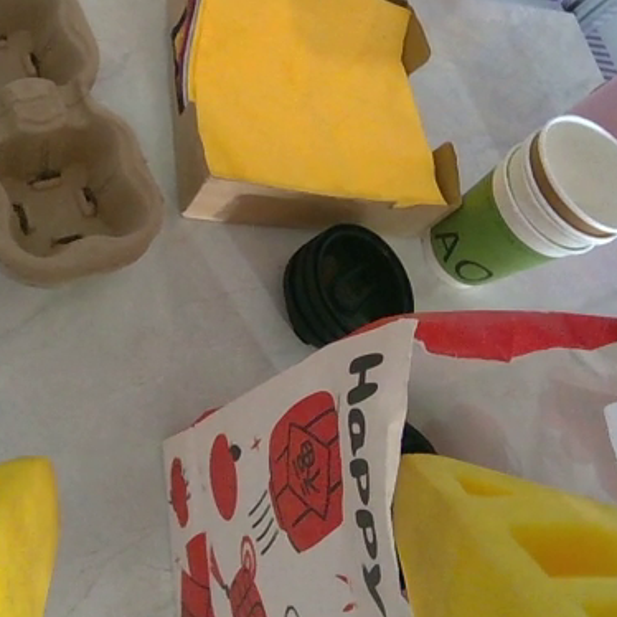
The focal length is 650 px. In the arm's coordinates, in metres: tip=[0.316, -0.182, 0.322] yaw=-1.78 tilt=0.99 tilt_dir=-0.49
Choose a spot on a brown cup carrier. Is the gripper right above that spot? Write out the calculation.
Brown cup carrier: at (61, 193)
Spot straight below the gripper: (2, 556)
Gap right in the image ≈ 0.004 m
Gap up in the image ≈ 0.209 m
Image right, in the arm's axes = (cos(yaw), sin(yaw)) = (cos(-1.78), sin(-1.78)) = (-0.208, -0.978)
Image up, in the arm's axes = (-sin(yaw), cos(yaw)) = (0.978, -0.208)
Move = gap right * image right + gap up * image up = 0.004 * (-0.208, -0.978) + 0.209 * (0.978, -0.208) = (0.204, -0.047) m
Target = tip + move = (0.316, -0.182) + (0.204, -0.047) = (0.520, -0.229) m
Length of the move = sqrt(0.204^2 + (-0.047)^2) = 0.209 m
Lined up (within 0.02 m)? 0.209 >= 0.02, so no
